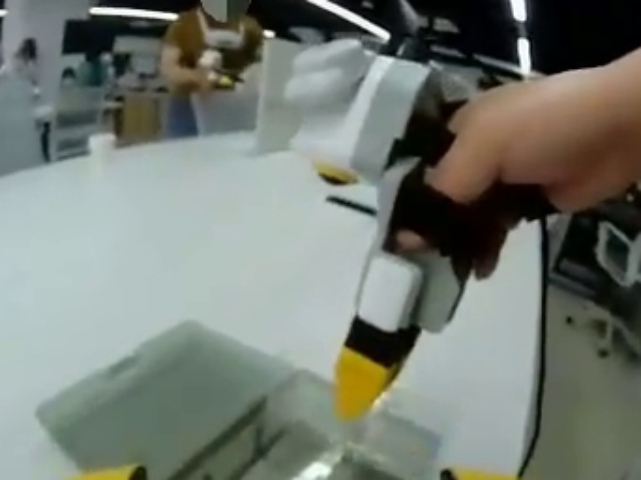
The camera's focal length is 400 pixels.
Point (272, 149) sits 4.1 feet from the camera.
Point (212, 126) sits 5.0 feet from the camera.
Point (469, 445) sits 0.9 feet from the camera.
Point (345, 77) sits 0.6 feet from the camera.
